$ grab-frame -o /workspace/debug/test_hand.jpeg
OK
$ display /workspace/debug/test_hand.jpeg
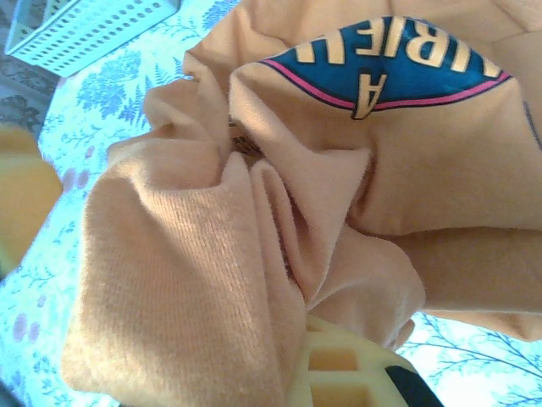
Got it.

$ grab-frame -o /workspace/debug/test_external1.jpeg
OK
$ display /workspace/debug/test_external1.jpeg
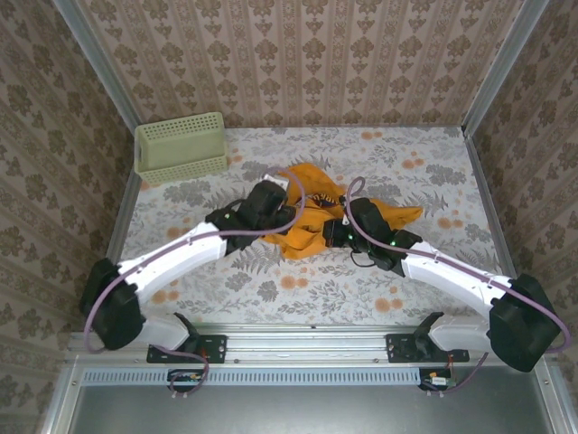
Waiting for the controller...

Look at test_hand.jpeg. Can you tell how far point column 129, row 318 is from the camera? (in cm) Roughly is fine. 6 centimetres
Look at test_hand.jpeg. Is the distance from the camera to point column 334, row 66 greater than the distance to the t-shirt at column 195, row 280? yes
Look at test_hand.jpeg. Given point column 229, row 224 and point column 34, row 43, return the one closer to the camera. point column 229, row 224
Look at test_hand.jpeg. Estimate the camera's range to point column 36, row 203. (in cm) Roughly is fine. 11 centimetres
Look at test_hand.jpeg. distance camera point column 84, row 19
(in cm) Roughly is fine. 42 centimetres
